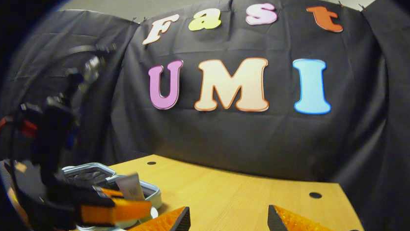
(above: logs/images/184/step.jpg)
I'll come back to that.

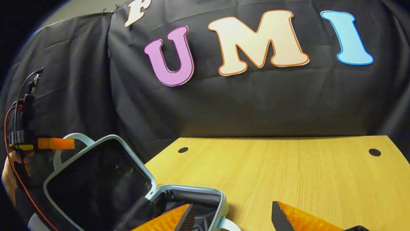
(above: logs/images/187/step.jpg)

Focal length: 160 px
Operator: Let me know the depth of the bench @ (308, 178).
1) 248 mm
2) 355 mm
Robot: 2
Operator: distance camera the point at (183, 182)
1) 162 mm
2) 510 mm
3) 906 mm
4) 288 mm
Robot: 2
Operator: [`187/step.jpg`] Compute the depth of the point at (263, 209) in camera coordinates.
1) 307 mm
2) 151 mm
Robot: 1
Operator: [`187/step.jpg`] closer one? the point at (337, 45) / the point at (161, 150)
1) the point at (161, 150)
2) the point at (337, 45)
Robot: 2
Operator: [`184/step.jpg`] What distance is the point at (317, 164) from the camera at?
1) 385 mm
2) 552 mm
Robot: 2
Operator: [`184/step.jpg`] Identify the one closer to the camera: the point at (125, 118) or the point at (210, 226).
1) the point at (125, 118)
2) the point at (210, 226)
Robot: 2
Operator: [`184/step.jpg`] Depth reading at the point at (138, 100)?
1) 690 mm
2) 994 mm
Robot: 2
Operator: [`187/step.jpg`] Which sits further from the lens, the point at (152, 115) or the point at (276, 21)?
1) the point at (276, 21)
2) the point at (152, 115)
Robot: 2
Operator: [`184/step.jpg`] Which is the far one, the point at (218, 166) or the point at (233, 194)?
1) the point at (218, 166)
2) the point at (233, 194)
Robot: 1
